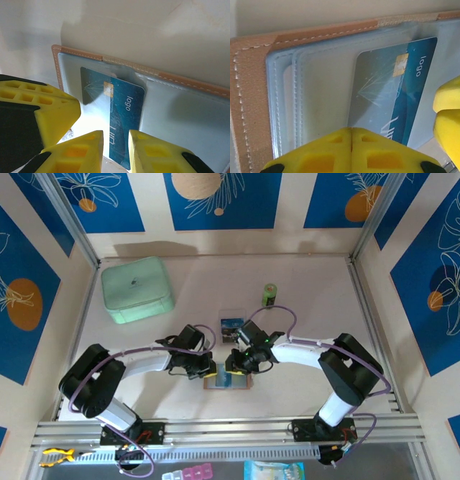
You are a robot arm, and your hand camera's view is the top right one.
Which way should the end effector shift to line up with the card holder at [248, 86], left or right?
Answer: Left
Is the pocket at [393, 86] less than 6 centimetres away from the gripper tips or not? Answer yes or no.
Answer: Yes
